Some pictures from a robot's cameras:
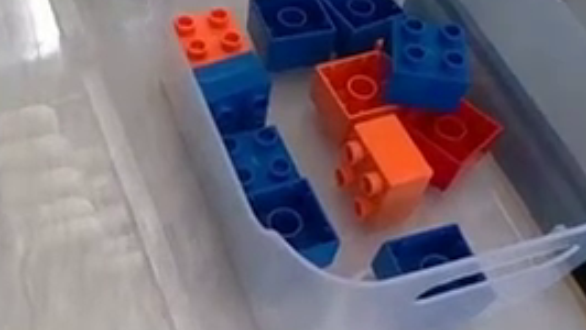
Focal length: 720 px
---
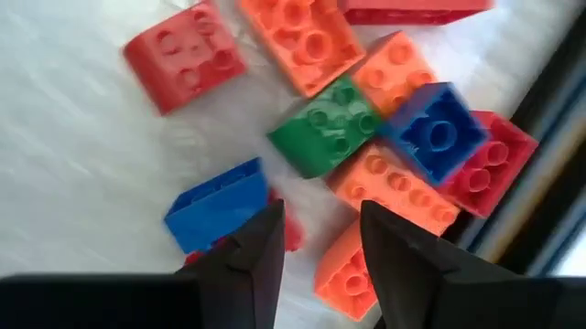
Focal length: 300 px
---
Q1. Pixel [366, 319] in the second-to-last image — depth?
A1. 0.237 m.

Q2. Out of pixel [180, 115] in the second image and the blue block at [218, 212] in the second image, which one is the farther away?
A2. Pixel [180, 115] in the second image.

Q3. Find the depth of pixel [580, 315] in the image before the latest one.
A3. 0.302 m.

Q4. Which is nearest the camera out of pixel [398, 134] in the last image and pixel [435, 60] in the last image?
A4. Pixel [398, 134] in the last image.

